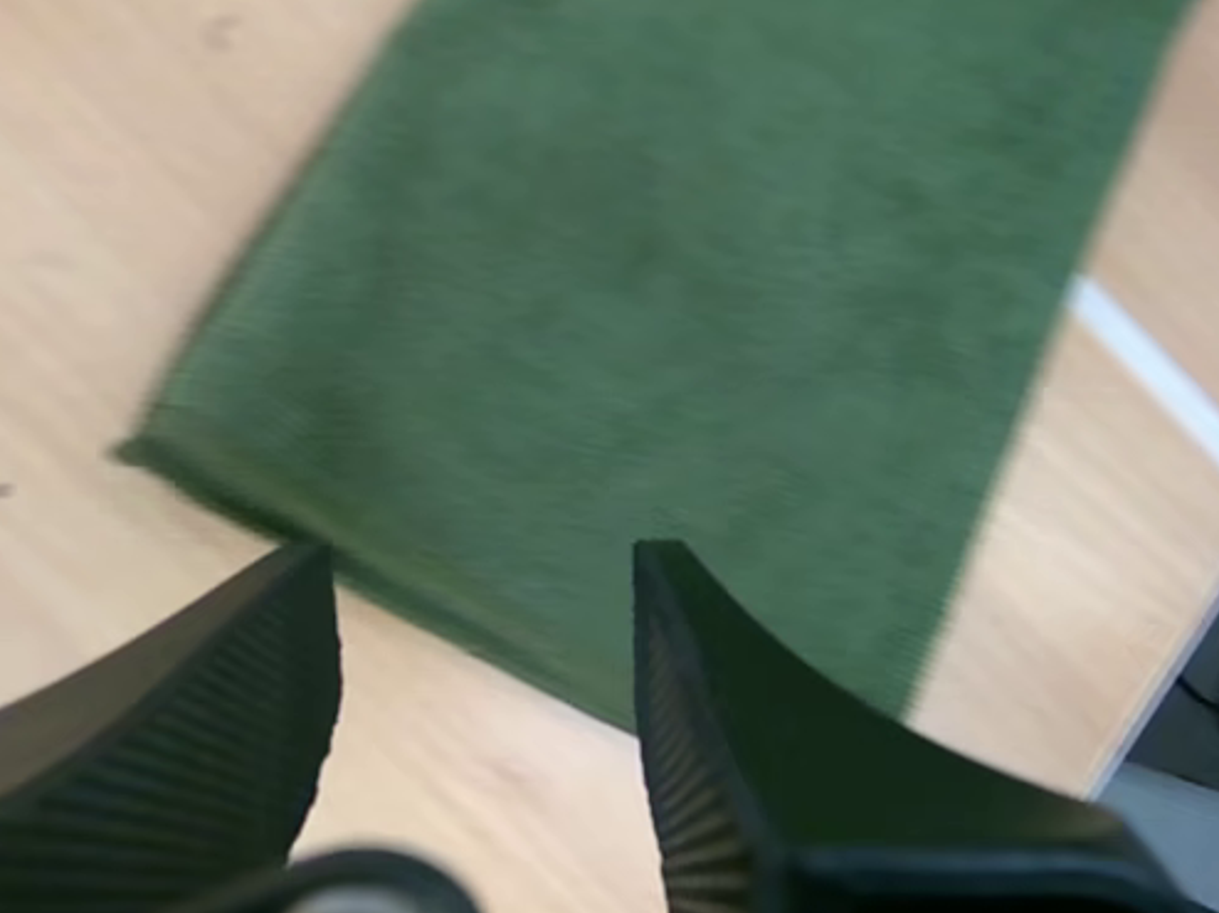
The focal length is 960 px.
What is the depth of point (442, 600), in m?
0.222
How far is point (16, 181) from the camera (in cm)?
21.7
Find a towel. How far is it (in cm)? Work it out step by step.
Position in the image: (768, 228)
Endpoints: (408, 17), (1066, 288)
Span in the image = √((1066 − 408)² + (288 − 17)²) = 712 px
Physical span ≈ 20.0 cm
Depth = focal length × physical span ÷ span in the image = 960 × 20.0 ÷ 712 = 27.0 cm
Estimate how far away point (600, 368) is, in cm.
24.2
